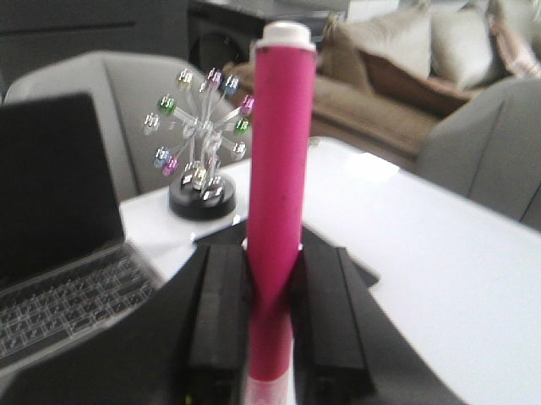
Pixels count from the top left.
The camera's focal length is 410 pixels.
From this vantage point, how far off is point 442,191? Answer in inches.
29.6 in
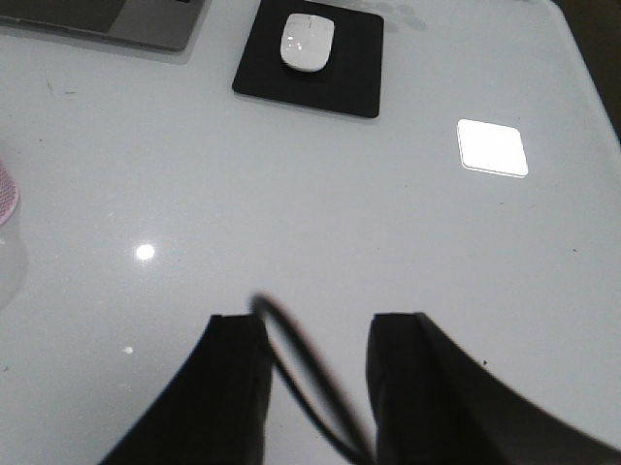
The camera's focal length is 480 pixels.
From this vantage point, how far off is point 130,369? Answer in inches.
13.3 in
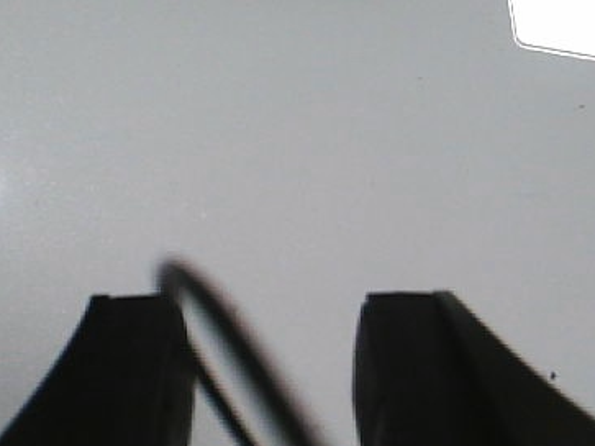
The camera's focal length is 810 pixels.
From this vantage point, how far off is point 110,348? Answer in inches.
3.9 in
